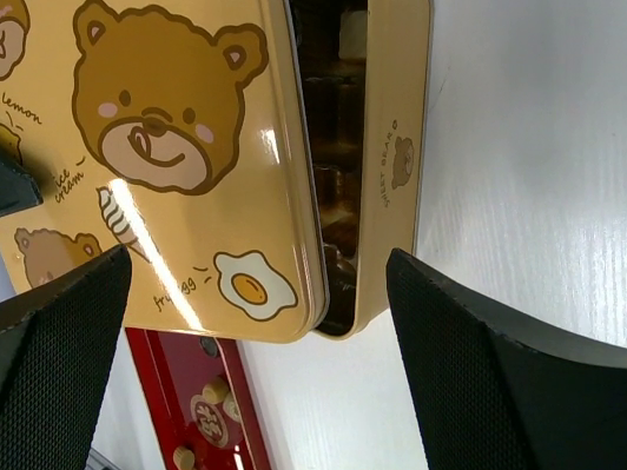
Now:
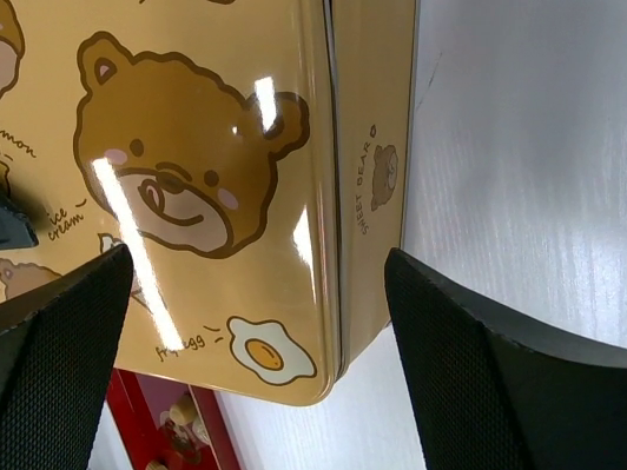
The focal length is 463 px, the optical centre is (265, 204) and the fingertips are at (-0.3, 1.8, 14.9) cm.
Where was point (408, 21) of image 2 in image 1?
[423, 43]
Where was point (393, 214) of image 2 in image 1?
[409, 196]
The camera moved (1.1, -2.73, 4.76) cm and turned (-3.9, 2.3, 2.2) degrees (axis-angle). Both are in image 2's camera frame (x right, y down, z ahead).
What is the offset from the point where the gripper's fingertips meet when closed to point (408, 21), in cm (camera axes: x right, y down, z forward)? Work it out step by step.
Match in image 1: (423, 43)
Lens distortion: small
Corrected for the turn = (423, 43) rotated by (3.9, -2.3, -2.2) degrees = (399, 3)
Parallax in y = 3 - 21 = -18 px
Pixels from centre = 3 - 204 = -201 px
Depth = (focal length · move down - pixels from centre · move ahead) / parallax = (463 · (-2.73) - (-201) · 4.76) / (-18) = (-1263.99 - (-956.76)) / (-18) = -307.23 / (-18) = 17.1 cm
Right of the camera = (x - centre x) · depth / focal length = (408 - 265) · 17.1 / 463 = 5.3 cm
Down from the camera = (y - centre y) · depth / focal length = (21 - 204) · 17.1 / 463 = -6.8 cm
From the fingertips = (right, down, depth) - fingertips = (5.3, -6.8, 17.1) - (-0.3, 1.8, 14.9) = (5.6, -8.6, 2.2) cm
Between the fingers? no
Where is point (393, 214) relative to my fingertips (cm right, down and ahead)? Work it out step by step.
Match in image 1: (409, 196)
Lens distortion: small
Corrected for the turn = (409, 196) rotated by (3.9, -2.3, -2.2) degrees = (388, 160)
Parallax in y = 160 - 214 = -54 px
Pixels from centre = 160 - 204 = -44 px
Depth = (focal length · move down - pixels from centre · move ahead) / parallax = (463 · (-2.73) - (-44) · 4.76) / (-54) = (-1263.99 - (-209.44)) / (-54) = -1054.55 / (-54) = 19.5 cm
Right of the camera = (x - centre x) · depth / focal length = (393 - 265) · 19.5 / 463 = 5.4 cm
Down from the camera = (y - centre y) · depth / focal length = (214 - 204) · 19.5 / 463 = 0.4 cm
From the fingertips = (right, down, depth) - fingertips = (5.4, 0.4, 19.5) - (-0.3, 1.8, 14.9) = (5.7, -1.4, 4.6) cm
Between the fingers? no
